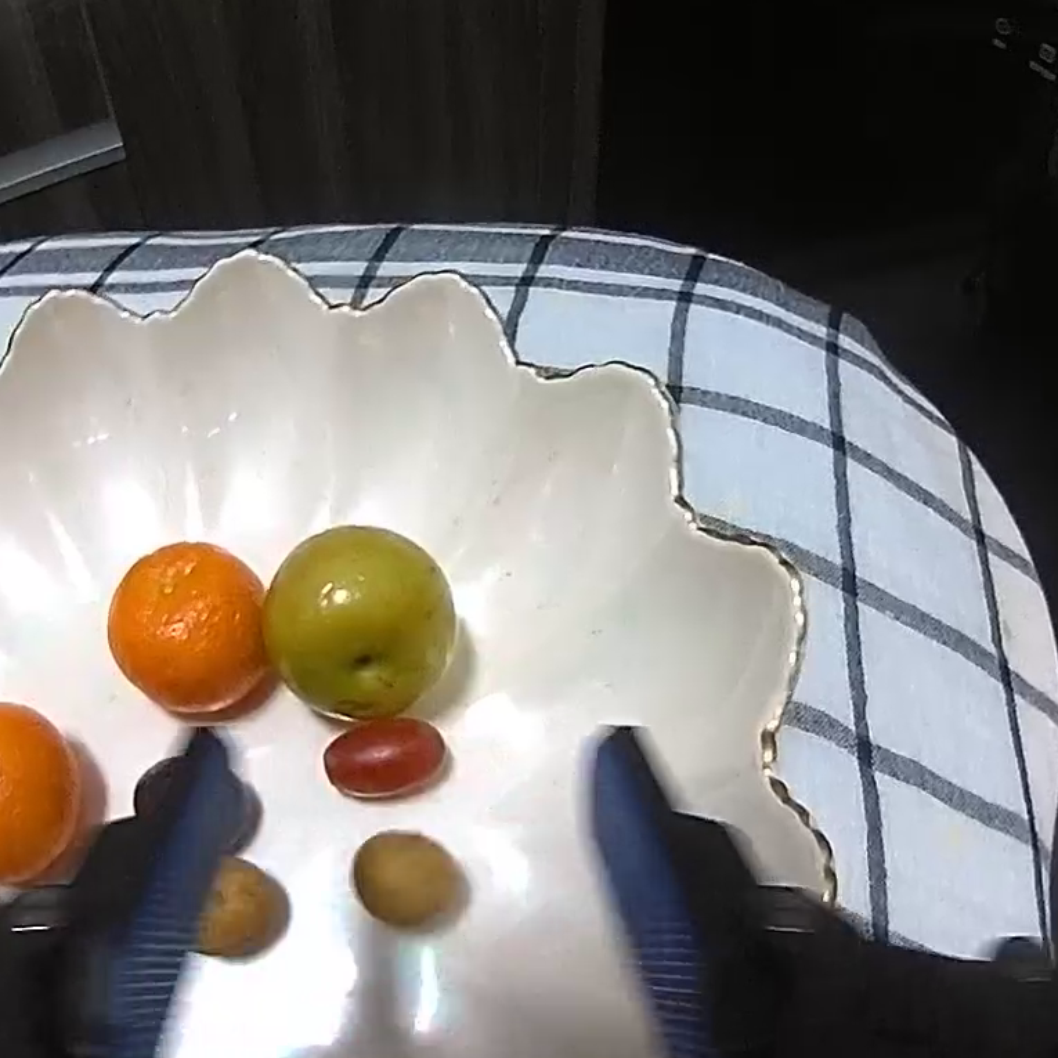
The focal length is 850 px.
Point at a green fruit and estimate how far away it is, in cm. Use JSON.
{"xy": [356, 621], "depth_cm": 19.1}
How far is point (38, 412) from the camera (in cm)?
24.6
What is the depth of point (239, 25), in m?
0.55
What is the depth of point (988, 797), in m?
0.19
